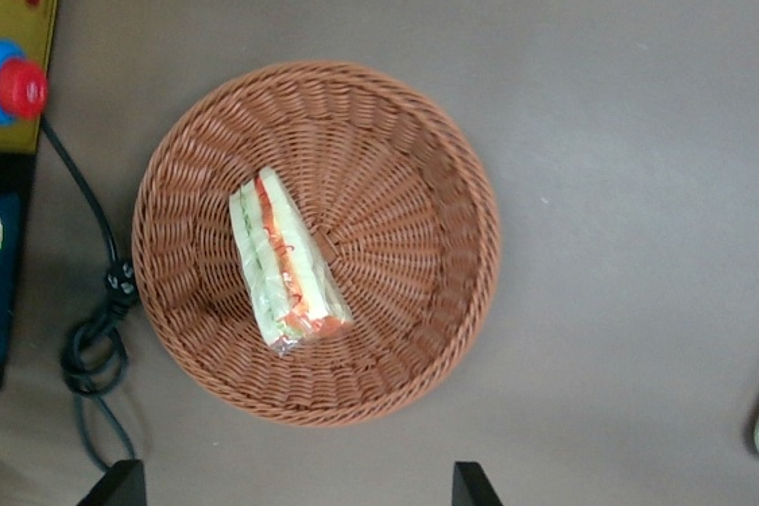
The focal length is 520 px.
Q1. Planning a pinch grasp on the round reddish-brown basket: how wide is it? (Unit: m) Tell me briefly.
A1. Roughly 0.291 meters.

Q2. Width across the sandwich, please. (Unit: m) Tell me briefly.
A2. 0.057 meters or so.

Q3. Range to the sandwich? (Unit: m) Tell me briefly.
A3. 0.373 meters.

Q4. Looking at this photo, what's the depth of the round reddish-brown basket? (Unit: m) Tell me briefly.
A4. That's 0.429 meters.

